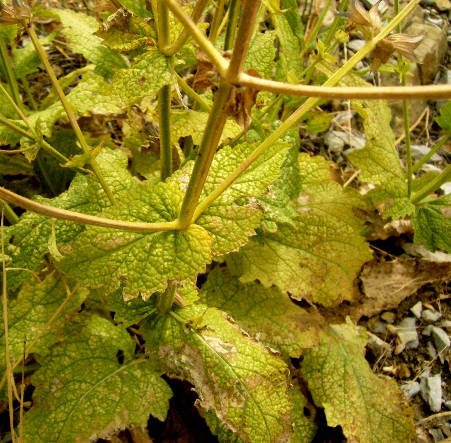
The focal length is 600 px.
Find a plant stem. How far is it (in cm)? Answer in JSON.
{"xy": [70, 113], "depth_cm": 34.5}
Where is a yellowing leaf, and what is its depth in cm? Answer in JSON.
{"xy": [311, 243], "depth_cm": 44.8}
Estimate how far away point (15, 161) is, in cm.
46.1
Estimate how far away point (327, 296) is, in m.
0.432
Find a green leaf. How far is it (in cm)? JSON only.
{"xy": [377, 152], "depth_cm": 43.6}
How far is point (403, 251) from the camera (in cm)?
52.3
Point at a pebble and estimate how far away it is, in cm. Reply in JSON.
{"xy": [432, 392], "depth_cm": 45.6}
